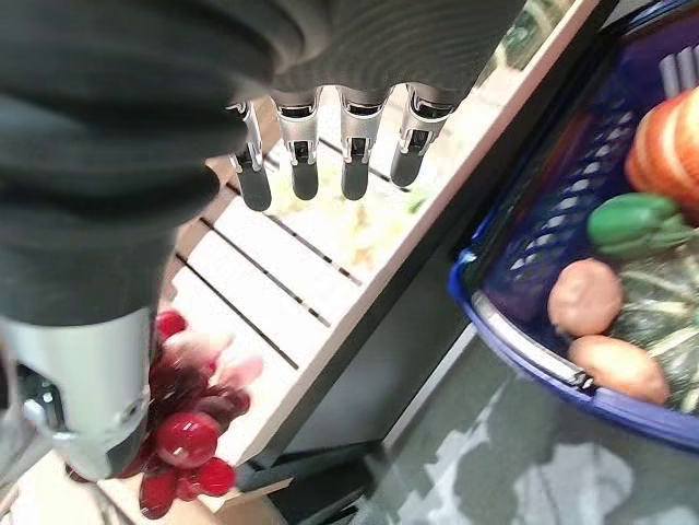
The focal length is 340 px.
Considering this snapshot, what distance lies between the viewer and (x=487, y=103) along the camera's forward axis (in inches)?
14.17

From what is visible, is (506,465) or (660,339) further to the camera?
(506,465)

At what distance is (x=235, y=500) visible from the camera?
0.38 m

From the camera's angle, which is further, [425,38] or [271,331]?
[271,331]

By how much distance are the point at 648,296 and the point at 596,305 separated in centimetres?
6.2

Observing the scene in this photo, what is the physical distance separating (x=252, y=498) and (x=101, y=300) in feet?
1.40

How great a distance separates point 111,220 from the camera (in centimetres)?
5.3

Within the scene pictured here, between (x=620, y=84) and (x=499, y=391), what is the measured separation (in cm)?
50.7

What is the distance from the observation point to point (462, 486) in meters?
0.62

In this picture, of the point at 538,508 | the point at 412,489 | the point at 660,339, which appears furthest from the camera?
the point at 412,489

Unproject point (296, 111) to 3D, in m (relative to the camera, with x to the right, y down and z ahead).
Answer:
(-0.014, -0.064, 0.134)

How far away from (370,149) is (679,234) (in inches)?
17.32

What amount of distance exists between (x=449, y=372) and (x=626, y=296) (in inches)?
14.33

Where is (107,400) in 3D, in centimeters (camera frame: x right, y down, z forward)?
(-4.6, 2.5, 7.0)

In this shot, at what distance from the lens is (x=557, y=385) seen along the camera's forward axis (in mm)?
289

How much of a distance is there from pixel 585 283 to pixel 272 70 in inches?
18.97

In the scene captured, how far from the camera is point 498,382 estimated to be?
663 mm

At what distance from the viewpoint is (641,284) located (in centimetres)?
42.2

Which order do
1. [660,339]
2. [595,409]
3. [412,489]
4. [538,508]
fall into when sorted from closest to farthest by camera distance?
1. [595,409]
2. [660,339]
3. [538,508]
4. [412,489]

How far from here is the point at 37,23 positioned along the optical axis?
3.8 centimetres

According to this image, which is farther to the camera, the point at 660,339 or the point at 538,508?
the point at 538,508

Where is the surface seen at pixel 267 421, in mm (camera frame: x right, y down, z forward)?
(-65, 141, 340)

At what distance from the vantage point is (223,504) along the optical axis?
37.0cm
